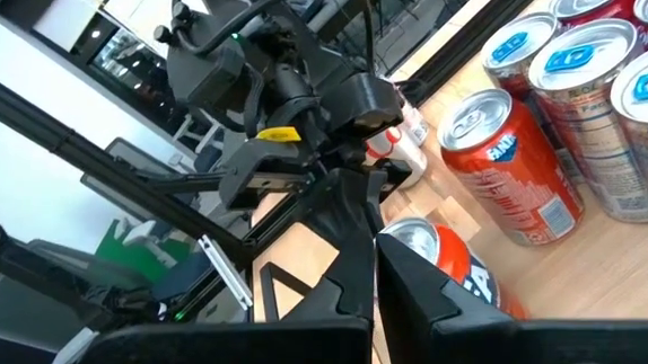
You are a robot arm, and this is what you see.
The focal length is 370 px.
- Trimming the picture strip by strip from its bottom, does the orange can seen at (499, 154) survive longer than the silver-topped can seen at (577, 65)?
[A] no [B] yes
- [A]
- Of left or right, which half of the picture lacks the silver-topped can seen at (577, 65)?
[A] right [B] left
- [B]
